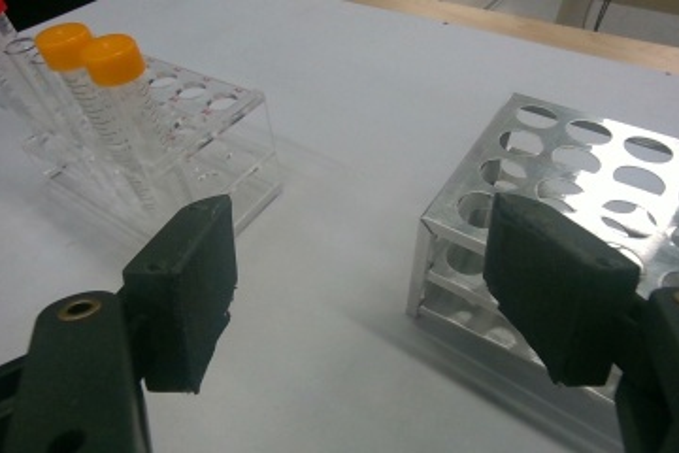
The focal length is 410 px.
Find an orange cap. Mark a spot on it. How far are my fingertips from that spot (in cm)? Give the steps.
Where the fingertips would meet: pixel (363, 250), depth ≈ 11.2 cm
Orange cap: pixel (114, 61), depth ≈ 15.0 cm
Forward = object depth - fingertip depth = 15.0 - 11.2 = 3.8 cm
Right of the fingertips ≈ -8.9 cm
Down from the fingertips ≈ -6.7 cm
Straight-line distance = √(forward² + right² + down²) = √(3.8² + (-8.9)² + (-6.7)²) = 11.8 cm
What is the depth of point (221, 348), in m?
0.20
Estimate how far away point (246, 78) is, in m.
0.37
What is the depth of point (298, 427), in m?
0.18
